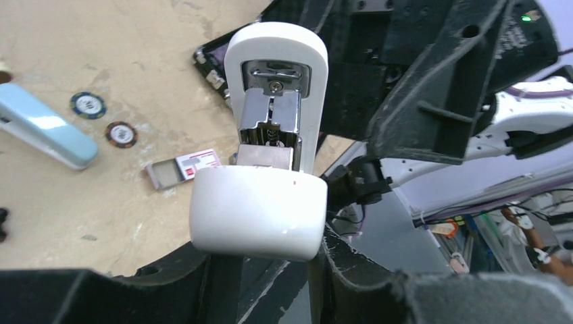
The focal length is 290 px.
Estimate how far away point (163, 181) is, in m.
0.408
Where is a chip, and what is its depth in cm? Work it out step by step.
Position in the image: (120, 131)
Edges: (121, 121), (121, 148)
Size in pixels = 148 - 121 = 27 px
Actual size ≈ 3.8 cm
Depth = focal length · actual size / size in pixels = 290 · 3.8 / 27 = 40.8 cm
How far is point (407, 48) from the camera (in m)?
0.150
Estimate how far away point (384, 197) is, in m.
0.784
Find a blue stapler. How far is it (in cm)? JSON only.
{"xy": [30, 121], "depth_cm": 29.2}
